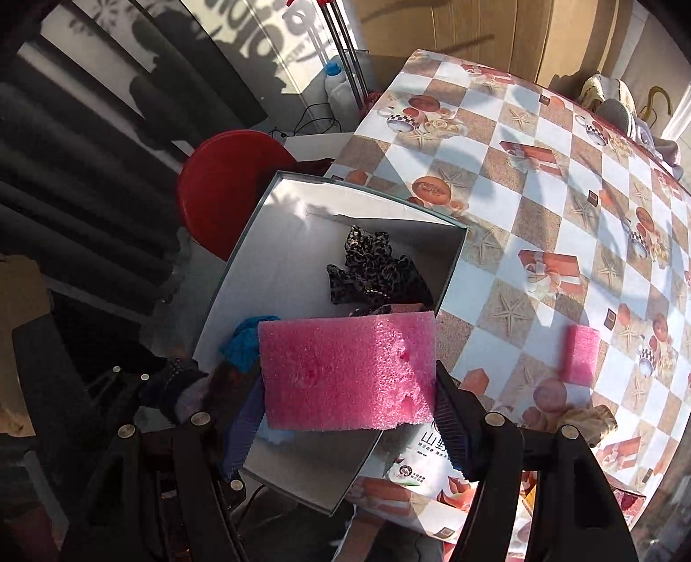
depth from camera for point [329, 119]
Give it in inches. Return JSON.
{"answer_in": 41.3}
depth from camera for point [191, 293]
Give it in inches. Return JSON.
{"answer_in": 42.6}
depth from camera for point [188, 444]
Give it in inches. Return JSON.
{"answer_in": 2.3}
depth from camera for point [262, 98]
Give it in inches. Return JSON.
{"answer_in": 37.7}
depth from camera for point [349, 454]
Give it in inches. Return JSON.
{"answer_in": 10.7}
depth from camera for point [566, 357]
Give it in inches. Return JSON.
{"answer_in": 9.3}
